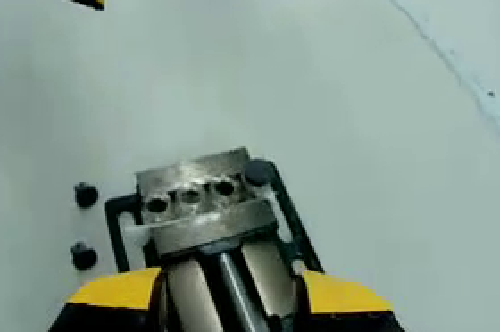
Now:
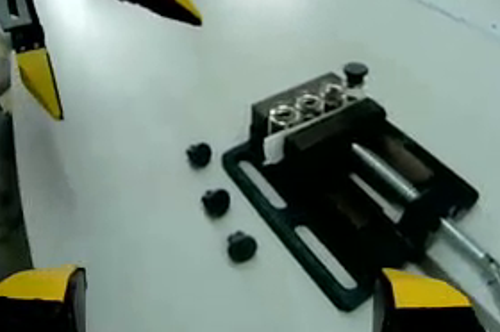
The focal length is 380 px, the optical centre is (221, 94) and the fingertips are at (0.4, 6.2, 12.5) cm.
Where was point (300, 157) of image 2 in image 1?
[157, 259]
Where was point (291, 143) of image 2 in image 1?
[153, 244]
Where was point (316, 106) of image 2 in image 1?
[198, 200]
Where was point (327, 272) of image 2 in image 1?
out of view
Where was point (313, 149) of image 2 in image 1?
[173, 254]
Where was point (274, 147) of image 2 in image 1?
[137, 236]
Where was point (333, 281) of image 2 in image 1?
out of view
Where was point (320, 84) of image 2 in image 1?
[221, 164]
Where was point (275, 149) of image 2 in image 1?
[134, 244]
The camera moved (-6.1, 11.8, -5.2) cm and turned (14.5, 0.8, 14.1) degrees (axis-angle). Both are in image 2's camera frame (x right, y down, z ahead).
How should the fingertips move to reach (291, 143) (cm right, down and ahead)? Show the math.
In image 1: (153, 244)
Lens distortion: significant, but it mostly cancels in the depth
With the camera's turn undone = (153, 244) rotated by (-14.5, -0.8, -14.1) degrees = (194, 386)
Parallax in y = 386 − 143 = 243 px
Pixels from centre = 386 − 94 = 292 px
Depth = (focal length × move down − pixels from centre × move ahead) ÷ parallax = (380 × 11.8 − 292 × (-5.2)) ÷ 243 = (4484 − (-1518.4)) ÷ 243 = 6002.4 ÷ 243 = 24.7 cm
Right of the camera ≈ 4.7 cm
Down from the camera ≈ 3.2 cm
Offset = (right, down, depth) − fingertips = (4.7, 3.2, 24.7) − (0.4, 6.2, 12.5) = (4.3, -3.0, 12.2) cm
Would closing now pinch that exact spot? no
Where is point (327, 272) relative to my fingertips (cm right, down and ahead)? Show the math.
In image 1: out of view, so can't triangulate
Depth by eye ≈ 20.2 cm
Right of the camera ≈ 6.3 cm
Down from the camera ≈ 10.6 cm
Offset = (right, down, depth) − fingertips = (6.3, 10.6, 20.2) − (0.4, 6.2, 12.5) = (5.9, 4.4, 7.7) cm
Would closing now pinch that exact spot? no
